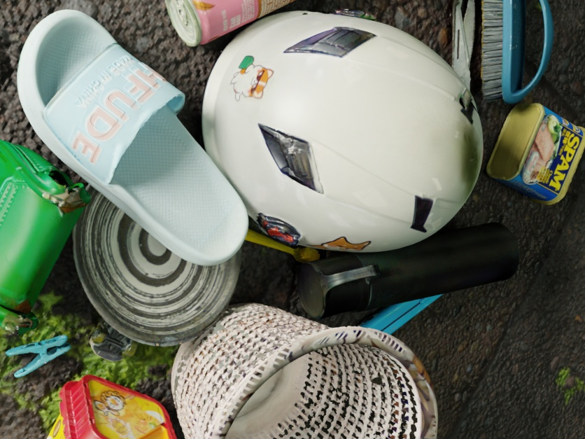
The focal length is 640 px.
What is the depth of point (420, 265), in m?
0.645
